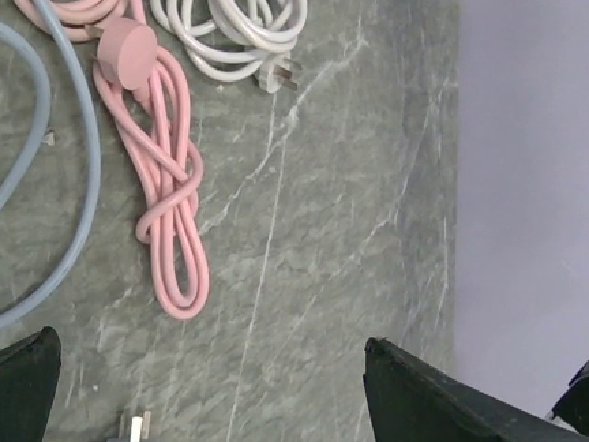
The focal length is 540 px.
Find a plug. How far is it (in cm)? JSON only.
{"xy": [277, 71], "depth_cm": 40.6}
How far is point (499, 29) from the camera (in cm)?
68.7
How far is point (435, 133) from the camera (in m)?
0.67
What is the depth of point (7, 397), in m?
0.12
